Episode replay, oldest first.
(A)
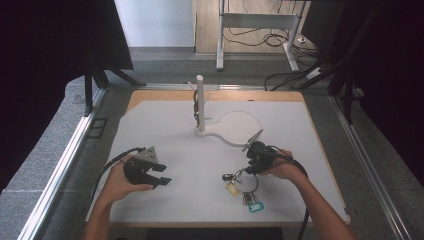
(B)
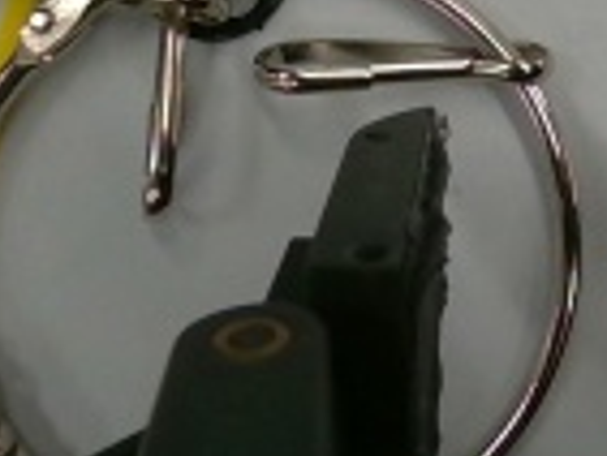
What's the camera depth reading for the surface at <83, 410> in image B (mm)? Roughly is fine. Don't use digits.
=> one hundred thirty-nine millimetres
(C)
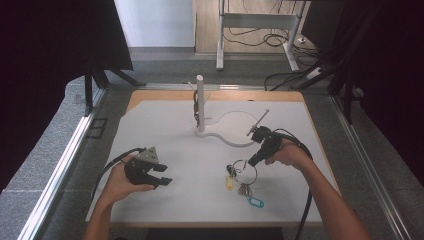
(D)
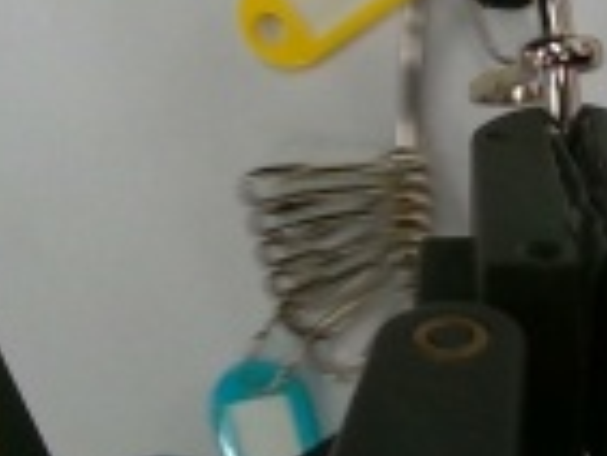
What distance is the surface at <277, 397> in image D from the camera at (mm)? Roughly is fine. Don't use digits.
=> one hundred ninety-six millimetres
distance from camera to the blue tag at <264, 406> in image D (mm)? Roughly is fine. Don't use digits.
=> one hundred ninety-five millimetres
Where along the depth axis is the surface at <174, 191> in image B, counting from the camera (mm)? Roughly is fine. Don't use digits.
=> one hundred thirty-four millimetres
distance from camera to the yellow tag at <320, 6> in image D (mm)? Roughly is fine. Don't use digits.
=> one hundred ninety-three millimetres
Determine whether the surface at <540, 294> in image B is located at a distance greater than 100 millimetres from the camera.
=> yes
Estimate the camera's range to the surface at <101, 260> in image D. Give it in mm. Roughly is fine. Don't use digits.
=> two hundred twenty-six millimetres
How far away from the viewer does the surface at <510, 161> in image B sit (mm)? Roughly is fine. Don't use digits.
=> one hundred twenty-five millimetres
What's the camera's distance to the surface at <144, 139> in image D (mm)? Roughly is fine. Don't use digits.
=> two hundred seventeen millimetres
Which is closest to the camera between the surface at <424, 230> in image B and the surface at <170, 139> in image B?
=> the surface at <424, 230> in image B
